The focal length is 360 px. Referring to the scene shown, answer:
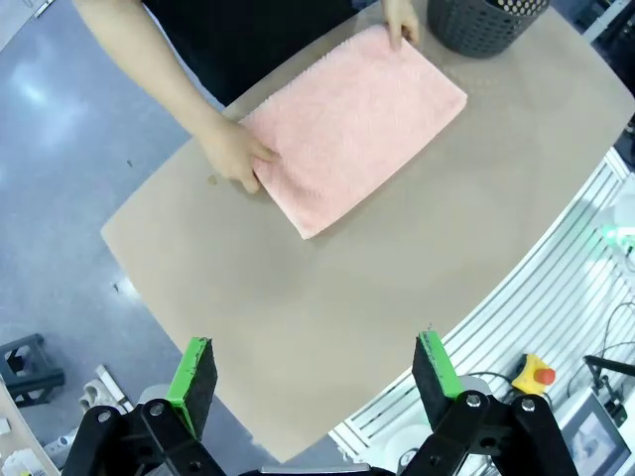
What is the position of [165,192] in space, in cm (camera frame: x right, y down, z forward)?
(-29.8, -10.2, 66.3)

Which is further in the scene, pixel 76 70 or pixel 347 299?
pixel 76 70

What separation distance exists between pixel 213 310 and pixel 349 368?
26.7 centimetres

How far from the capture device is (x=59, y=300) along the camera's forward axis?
158.3cm

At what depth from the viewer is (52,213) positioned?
1.626 meters

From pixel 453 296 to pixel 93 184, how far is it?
5.872 feet

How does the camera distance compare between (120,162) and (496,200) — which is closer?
(496,200)

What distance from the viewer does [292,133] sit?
628 mm

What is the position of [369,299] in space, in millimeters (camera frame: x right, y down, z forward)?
(93, 97, 620)

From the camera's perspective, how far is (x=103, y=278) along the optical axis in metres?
1.582

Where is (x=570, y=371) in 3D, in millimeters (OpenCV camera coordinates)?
(645, 323, 714)

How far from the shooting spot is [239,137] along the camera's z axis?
1.862 ft

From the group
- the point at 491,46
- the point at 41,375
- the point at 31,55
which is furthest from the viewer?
the point at 31,55

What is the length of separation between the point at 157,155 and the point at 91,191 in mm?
430

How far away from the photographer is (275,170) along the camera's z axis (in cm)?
62.1

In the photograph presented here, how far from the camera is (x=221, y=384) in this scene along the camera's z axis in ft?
2.044

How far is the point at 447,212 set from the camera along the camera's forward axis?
62.4 cm

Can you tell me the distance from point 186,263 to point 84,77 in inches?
74.07

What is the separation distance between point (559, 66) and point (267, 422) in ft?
3.286

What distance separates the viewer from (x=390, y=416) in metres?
0.733

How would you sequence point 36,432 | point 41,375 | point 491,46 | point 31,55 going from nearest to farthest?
point 491,46 < point 41,375 < point 36,432 < point 31,55

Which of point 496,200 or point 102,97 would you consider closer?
point 496,200

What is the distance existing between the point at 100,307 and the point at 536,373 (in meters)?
1.819
